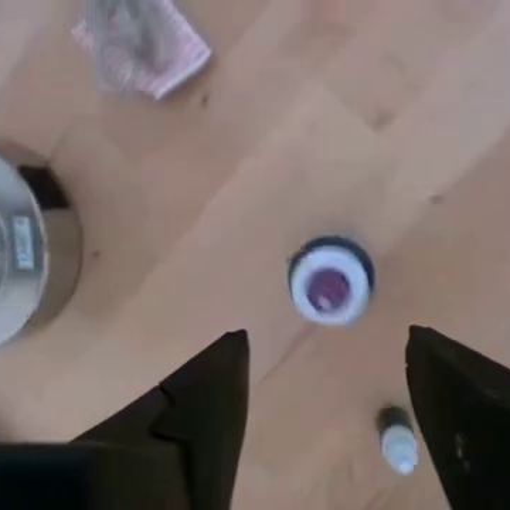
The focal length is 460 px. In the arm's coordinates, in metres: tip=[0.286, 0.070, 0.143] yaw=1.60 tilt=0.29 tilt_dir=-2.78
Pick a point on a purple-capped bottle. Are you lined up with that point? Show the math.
Purple-capped bottle: pixel (330, 281)
Going straight down, the gripper lands at: (326, 275)
Error right in the picture ≈ 0.003 m
Error up in the picture ≈ -0.003 m
Picture right, in the arm's axes = (cos(yaw), sin(yaw)) = (cos(1.60), sin(1.60)) = (-0.029, 1.000)
Picture up, in the arm's axes = (-sin(yaw), cos(yaw)) = (-1.000, -0.029)
Move = error right × picture right + error up × picture up = 0.003 × (-0.029, 1.000) + (-0.003) × (-1.000, -0.029) = (0.003, 0.003) m
Goal = tip + move = (0.286, 0.070) + (0.003, 0.003) = (0.289, 0.073) m
Length of the move = √(0.003² + 0.003²) = 0.004 m
Lined up (within 0.02 m)? 0.004 < 0.02, so yes
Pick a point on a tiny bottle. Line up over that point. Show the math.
Tiny bottle: pixel (397, 442)
Going straight down, the gripper lands at: (326, 275)
Error right in the picture ≈ 0.037 m
Error up in the picture ≈ -0.087 m
Picture right, in the arm's axes = (cos(yaw), sin(yaw)) = (cos(1.60), sin(1.60)) = (-0.029, 1.000)
Picture up, in the arm's axes = (-sin(yaw), cos(yaw)) = (-1.000, -0.029)
Move = error right × picture right + error up × picture up = 0.037 × (-0.029, 1.000) + (-0.087) × (-1.000, -0.029) = (0.086, 0.040) m
Goal = tip + move = (0.286, 0.070) + (0.086, 0.040) = (0.372, 0.110) m
Length of the move = √(0.086² + 0.040²) = 0.095 m
Already lined up (within 0.02 m)? 0.095 ≥ 0.02, so no
